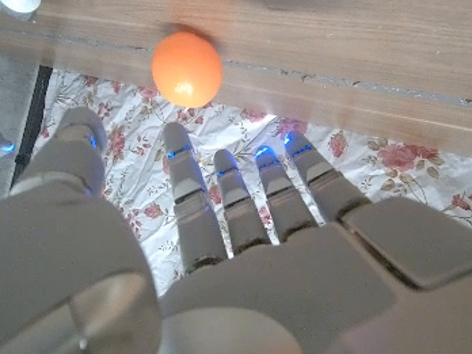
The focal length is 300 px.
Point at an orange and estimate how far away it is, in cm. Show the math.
Position in the image: (186, 60)
Edge pixels: (162, 94), (211, 45)
Apparent span = sqrt((211 - 162)**2 + (94 - 45)**2) = 69 px
Real span ~ 7.0 cm
Depth = focal length * real span / apparent span = 300 * 7.0 / 69 = 30.4 cm
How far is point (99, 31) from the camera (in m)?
0.409
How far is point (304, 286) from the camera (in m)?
0.065
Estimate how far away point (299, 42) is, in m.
0.279
